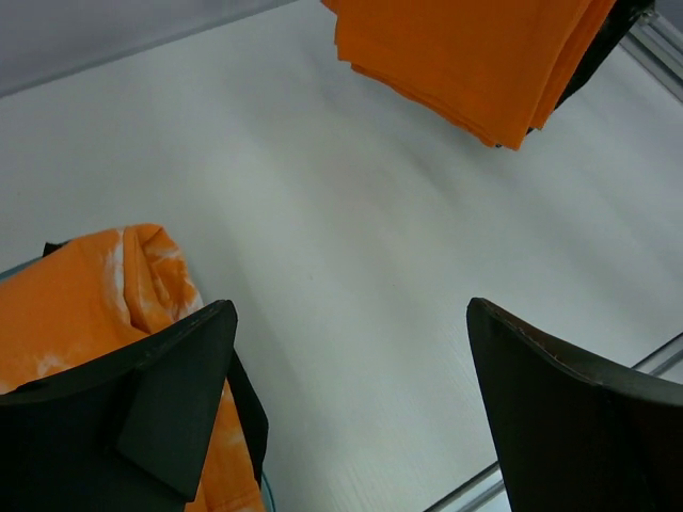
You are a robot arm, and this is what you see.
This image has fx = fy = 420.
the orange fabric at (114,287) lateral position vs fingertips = Left: 18.3 centimetres.
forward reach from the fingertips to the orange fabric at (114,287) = 10.6 centimetres.
